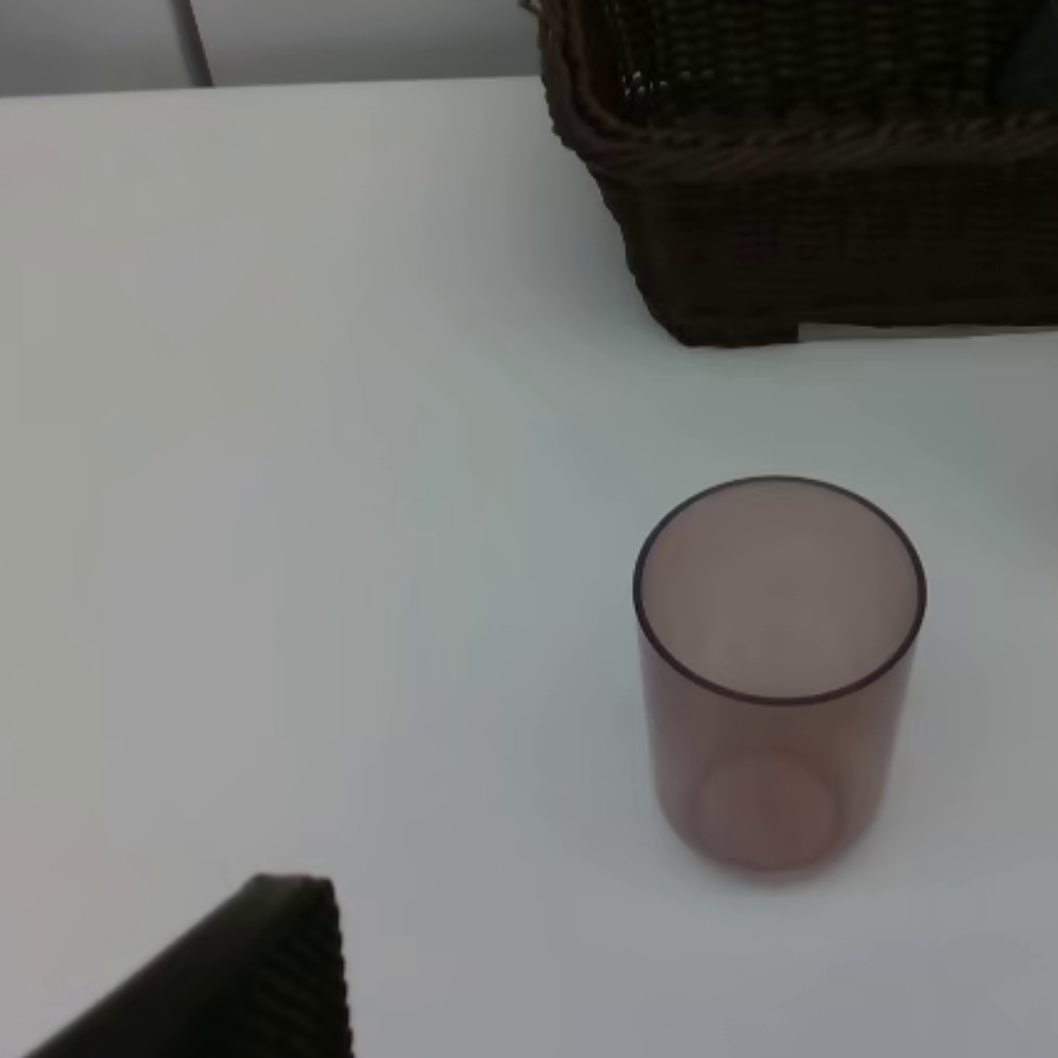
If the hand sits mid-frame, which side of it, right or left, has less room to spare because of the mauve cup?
Right
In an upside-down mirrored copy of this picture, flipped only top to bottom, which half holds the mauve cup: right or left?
Right
